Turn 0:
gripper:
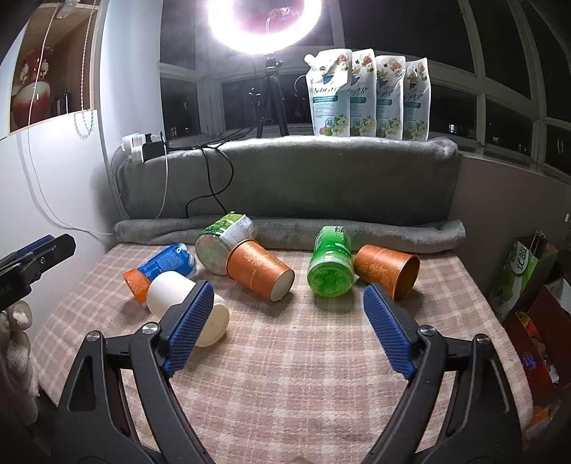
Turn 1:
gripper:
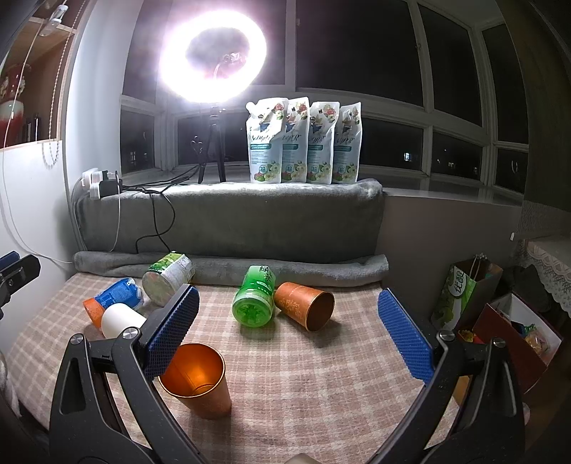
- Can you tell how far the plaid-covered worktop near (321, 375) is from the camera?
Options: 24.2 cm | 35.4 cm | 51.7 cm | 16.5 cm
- 24.2 cm
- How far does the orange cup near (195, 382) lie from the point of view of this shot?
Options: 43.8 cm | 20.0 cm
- 20.0 cm
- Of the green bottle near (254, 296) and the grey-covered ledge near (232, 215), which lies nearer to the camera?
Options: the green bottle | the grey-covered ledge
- the green bottle
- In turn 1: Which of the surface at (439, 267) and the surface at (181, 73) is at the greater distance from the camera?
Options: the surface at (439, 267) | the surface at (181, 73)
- the surface at (439, 267)
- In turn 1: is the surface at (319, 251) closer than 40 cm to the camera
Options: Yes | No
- No
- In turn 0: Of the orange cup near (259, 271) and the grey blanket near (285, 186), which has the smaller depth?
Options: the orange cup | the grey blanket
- the orange cup
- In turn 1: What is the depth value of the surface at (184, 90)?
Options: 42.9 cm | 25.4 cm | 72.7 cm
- 42.9 cm
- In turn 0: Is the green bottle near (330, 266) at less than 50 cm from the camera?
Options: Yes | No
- Yes
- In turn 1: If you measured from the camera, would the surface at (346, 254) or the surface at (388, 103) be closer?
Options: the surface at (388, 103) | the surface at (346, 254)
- the surface at (346, 254)
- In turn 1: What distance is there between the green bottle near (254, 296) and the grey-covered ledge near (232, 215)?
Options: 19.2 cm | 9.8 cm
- 19.2 cm
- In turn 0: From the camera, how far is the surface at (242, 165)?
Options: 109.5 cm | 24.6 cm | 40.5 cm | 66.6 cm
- 40.5 cm
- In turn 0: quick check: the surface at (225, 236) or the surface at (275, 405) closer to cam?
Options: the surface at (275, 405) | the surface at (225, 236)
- the surface at (275, 405)
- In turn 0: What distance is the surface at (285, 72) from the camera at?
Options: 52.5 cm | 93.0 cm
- 93.0 cm
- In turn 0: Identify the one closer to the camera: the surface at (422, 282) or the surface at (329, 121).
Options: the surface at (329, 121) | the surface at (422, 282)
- the surface at (422, 282)
